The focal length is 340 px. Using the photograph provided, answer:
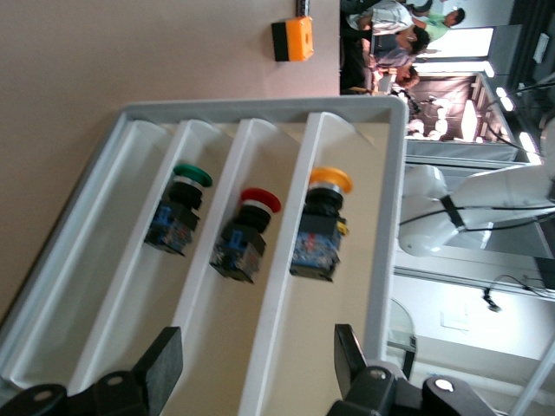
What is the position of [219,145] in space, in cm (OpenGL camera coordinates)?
(-6.0, 6.7, -33.6)

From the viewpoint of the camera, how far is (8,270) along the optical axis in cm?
26.8

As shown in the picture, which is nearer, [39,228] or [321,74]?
[39,228]

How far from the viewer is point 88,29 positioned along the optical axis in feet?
1.018

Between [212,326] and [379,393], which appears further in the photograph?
[212,326]

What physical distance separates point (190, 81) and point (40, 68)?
0.696 feet

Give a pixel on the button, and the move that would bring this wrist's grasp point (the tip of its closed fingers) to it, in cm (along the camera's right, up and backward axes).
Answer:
(319, 227), offset (3.8, 5.1, -7.3)

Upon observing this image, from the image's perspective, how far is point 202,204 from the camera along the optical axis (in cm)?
31.1

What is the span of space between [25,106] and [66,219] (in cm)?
9.8

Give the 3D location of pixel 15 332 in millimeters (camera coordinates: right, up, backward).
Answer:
(-210, -95, -264)

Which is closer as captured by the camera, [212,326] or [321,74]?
[212,326]

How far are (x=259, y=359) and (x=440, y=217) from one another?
684mm

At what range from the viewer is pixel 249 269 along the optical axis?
270 millimetres

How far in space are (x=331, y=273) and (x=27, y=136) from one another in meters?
0.265

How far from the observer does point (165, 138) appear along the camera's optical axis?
1.157 ft

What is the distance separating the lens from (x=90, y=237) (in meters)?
0.305

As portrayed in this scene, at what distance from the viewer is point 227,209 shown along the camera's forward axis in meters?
0.277

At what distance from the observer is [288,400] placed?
21.1 centimetres
